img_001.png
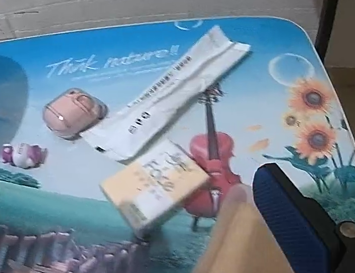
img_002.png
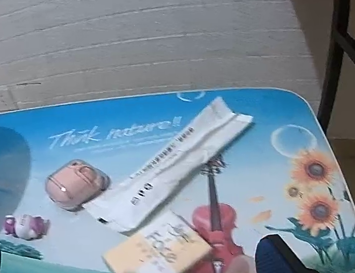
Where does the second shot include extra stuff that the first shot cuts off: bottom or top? top
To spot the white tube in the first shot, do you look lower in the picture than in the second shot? no
